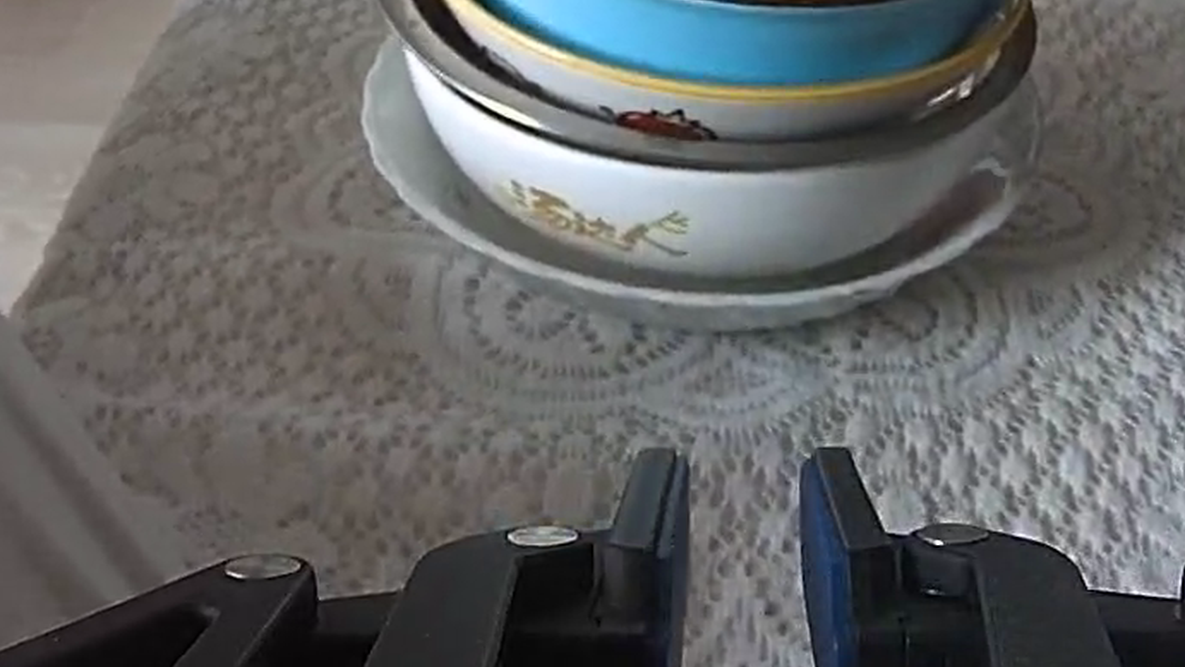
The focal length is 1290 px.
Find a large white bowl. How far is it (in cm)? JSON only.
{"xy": [715, 223], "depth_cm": 28.2}
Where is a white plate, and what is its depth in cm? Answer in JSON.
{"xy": [1002, 177], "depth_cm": 33.1}
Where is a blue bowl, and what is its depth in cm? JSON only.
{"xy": [611, 16], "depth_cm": 26.7}
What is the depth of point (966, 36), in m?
0.291
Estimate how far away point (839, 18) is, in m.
0.264
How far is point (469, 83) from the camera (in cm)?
27.9
